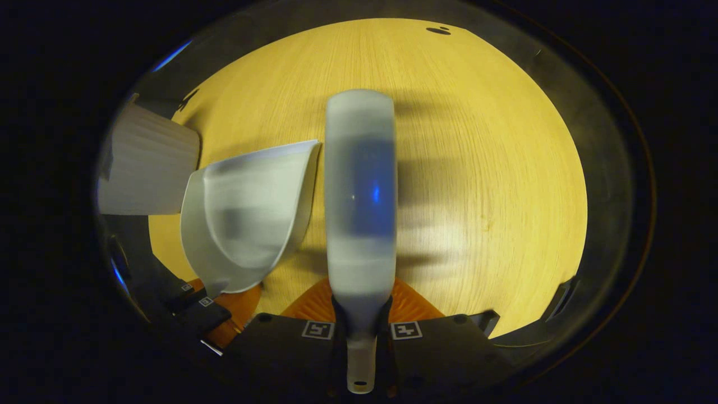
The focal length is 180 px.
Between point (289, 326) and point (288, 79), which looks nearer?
point (289, 326)

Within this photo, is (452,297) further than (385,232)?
Yes

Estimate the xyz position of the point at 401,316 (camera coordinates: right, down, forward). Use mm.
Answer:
(23, 69, 80)

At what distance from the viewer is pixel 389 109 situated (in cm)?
8.4

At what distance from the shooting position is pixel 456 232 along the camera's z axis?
0.547ft

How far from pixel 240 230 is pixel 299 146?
15.6cm

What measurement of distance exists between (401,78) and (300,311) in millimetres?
305

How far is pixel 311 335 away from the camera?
5.7 centimetres

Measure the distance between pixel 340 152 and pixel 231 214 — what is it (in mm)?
230

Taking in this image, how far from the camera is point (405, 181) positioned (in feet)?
0.588

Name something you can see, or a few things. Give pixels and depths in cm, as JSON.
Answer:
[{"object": "white-backed broom", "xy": [360, 196], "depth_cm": 8.2}]

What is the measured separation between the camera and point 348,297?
89mm

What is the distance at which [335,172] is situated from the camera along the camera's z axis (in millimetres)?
84

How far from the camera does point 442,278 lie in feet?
0.550

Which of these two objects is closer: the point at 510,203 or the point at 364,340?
the point at 364,340

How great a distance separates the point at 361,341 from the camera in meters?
0.093

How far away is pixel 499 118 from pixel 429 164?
13.9cm

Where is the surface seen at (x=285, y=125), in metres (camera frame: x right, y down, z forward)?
(-0.104, -0.126, 0.211)
